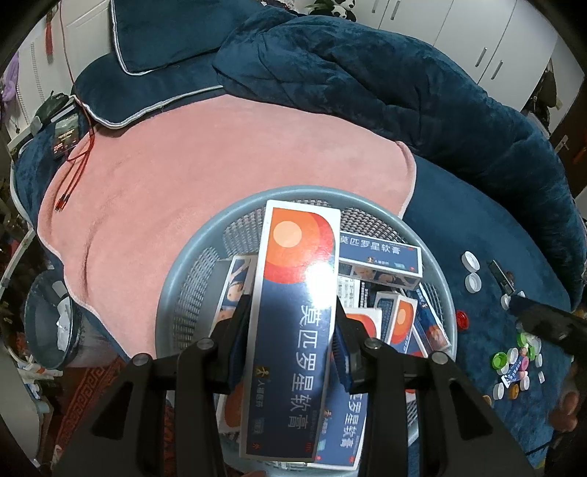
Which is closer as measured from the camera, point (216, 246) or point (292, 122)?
point (216, 246)

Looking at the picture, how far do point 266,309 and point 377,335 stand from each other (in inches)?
2.97

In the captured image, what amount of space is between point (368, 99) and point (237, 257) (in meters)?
0.443

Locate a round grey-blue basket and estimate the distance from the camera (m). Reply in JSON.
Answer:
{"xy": [191, 264], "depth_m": 0.144}

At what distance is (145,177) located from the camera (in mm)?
242

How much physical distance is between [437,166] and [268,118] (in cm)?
38.3

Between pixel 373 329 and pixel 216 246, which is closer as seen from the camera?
pixel 373 329

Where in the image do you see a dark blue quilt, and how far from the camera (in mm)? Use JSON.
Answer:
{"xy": [367, 73], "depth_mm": 359}

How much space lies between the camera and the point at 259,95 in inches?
15.73

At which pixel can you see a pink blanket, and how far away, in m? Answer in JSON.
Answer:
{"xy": [176, 176], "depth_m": 0.254}

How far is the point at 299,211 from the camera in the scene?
11.6 cm

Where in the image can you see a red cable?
(90, 147)

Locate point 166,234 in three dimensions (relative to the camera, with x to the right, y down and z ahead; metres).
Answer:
(-0.135, -0.011, 0.215)

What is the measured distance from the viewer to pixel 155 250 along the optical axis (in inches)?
8.06

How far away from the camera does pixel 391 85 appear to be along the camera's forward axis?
0.356m

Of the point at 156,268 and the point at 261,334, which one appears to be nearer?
the point at 261,334

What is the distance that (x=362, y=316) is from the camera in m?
0.133

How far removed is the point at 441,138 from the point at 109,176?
61.5 cm

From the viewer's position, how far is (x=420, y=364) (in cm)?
7.1

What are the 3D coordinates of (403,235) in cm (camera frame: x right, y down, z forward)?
(10.1, -0.8, 18.9)

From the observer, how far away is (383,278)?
0.529 ft
